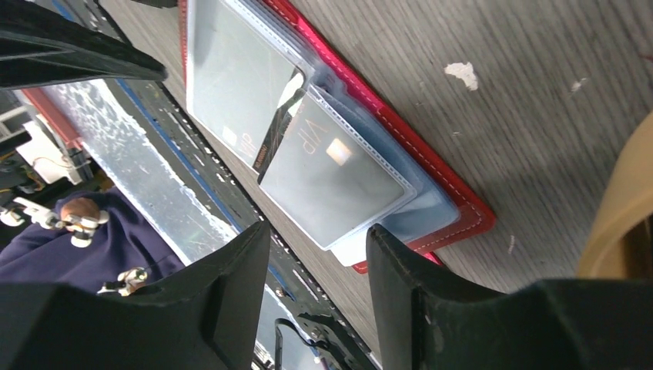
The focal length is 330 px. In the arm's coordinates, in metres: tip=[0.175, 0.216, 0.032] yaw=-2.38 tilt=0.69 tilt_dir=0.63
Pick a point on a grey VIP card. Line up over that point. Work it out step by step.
Grey VIP card: at (329, 184)
Going straight down, the gripper lands at: (332, 213)
Gap right in the picture ≈ -0.002 m
Gap up in the picture ≈ 0.018 m
Picture right, in the arm's axes = (cos(yaw), sin(yaw)) = (cos(-2.38), sin(-2.38)) = (-0.724, -0.690)
Picture up, in the arm's axes = (-sin(yaw), cos(yaw)) = (0.690, -0.724)
Move = gap right × picture right + gap up × picture up = -0.002 × (-0.724, -0.690) + 0.018 × (0.690, -0.724) = (0.014, -0.012) m
Goal = tip + move = (0.175, 0.216) + (0.014, -0.012) = (0.189, 0.204) m
Length of the move = √(0.014² + (-0.012)²) = 0.018 m
Already lined up (within 0.02 m)? 0.018 < 0.02, so yes
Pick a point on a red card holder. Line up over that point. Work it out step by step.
Red card holder: at (474, 223)
Going straight down, the gripper lands at: (332, 213)
Gap right in the picture ≈ 0.055 m
Gap up in the picture ≈ 0.026 m (measured parallel to the ground, though from here the point appears below the landing spot)
Picture right, in the arm's axes = (cos(yaw), sin(yaw)) = (cos(-2.38), sin(-2.38)) = (-0.724, -0.690)
Picture up, in the arm's axes = (-sin(yaw), cos(yaw)) = (0.690, -0.724)
Move = gap right × picture right + gap up × picture up = 0.055 × (-0.724, -0.690) + 0.026 × (0.690, -0.724) = (-0.022, -0.057) m
Goal = tip + move = (0.175, 0.216) + (-0.022, -0.057) = (0.153, 0.159) m
Length of the move = √((-0.022)² + (-0.057)²) = 0.061 m
Already lined up (within 0.02 m)? 0.061 ≥ 0.02, so no
